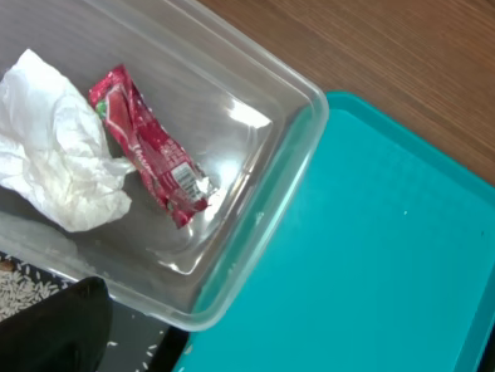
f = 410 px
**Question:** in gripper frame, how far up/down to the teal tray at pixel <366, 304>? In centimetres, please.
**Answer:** For the arm to point straight at the teal tray at pixel <366, 304>, its up/down shift in the end effector's frame is 24.1 cm down.

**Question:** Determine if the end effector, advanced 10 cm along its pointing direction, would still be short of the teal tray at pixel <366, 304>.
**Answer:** yes

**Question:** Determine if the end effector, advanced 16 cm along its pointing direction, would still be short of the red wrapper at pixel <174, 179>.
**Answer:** yes

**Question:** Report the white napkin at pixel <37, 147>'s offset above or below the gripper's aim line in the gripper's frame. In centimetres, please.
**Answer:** The gripper's vertical error to the white napkin at pixel <37, 147>, expressed in its own frame, is 4.8 cm down.

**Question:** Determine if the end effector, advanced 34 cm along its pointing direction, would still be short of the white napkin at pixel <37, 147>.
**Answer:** no

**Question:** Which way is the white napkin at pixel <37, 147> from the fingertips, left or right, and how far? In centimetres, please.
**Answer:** For the white napkin at pixel <37, 147>: 19.2 cm to the left.

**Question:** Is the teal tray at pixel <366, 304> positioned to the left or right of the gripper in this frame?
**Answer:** Going by the photo, right.

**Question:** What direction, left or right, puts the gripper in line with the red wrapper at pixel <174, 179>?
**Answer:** Easy: left.

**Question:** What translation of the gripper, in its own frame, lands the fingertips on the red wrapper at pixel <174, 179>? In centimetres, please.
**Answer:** In the gripper's frame, the offset from the fingertips to the red wrapper at pixel <174, 179> is 10.6 cm to the left, 8.5 cm down and 20.9 cm forward.

